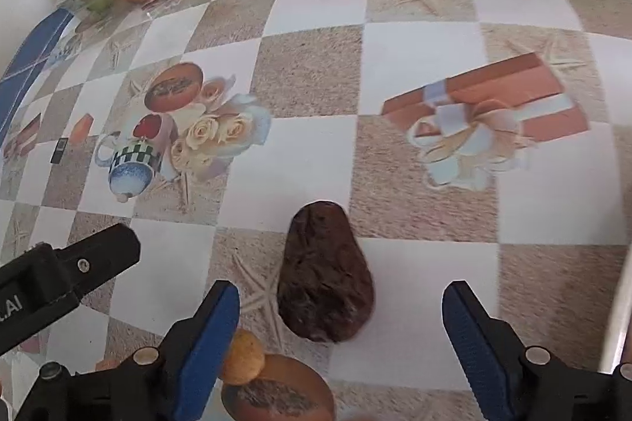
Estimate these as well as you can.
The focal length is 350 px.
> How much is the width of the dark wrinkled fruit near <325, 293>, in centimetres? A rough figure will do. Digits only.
3
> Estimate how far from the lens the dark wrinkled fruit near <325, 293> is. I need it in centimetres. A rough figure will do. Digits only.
11
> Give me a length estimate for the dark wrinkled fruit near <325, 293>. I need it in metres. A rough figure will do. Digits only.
0.05
